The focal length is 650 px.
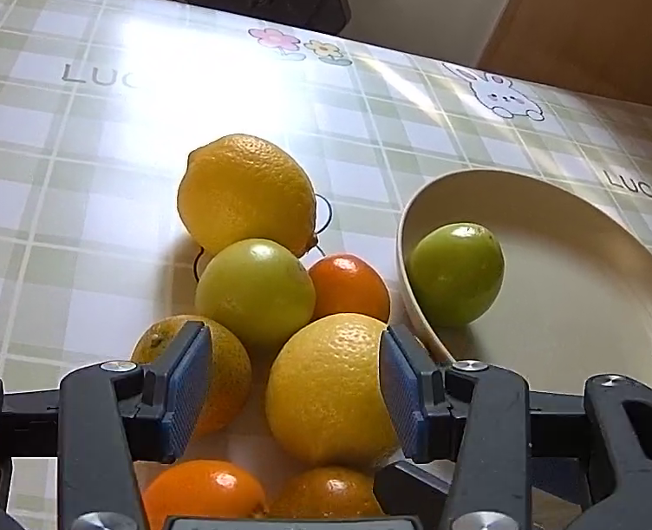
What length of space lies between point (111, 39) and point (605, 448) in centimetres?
39.1

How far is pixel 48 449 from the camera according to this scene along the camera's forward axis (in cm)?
9.5

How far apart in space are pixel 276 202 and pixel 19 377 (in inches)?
4.80

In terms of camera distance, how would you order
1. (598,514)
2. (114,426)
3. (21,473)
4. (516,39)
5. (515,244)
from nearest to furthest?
(598,514) < (114,426) < (21,473) < (515,244) < (516,39)

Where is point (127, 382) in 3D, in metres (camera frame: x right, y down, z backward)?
(-0.033, 0.020, -0.103)

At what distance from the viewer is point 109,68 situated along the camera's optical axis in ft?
1.189

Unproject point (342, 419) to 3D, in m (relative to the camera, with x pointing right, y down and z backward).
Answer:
(0.005, 0.049, -0.203)

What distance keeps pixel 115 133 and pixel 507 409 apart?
0.936 feet

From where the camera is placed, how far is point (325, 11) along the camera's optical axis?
3.446ft

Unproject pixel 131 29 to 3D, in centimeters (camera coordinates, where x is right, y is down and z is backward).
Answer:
(-13.1, -15.6, -40.3)

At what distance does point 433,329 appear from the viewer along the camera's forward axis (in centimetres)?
28.8

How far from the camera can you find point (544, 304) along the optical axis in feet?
1.101

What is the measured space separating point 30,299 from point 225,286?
0.081m

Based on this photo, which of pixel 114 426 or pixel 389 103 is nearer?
pixel 114 426

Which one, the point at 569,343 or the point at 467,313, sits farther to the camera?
the point at 569,343

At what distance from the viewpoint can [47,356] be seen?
225 mm

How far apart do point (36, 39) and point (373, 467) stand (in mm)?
321

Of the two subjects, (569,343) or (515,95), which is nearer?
(569,343)

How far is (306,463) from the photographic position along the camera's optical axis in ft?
0.693

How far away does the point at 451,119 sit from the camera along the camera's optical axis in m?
0.452

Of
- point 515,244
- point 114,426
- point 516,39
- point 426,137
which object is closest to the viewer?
point 114,426

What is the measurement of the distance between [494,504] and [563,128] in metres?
0.489

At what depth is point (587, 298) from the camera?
0.350m
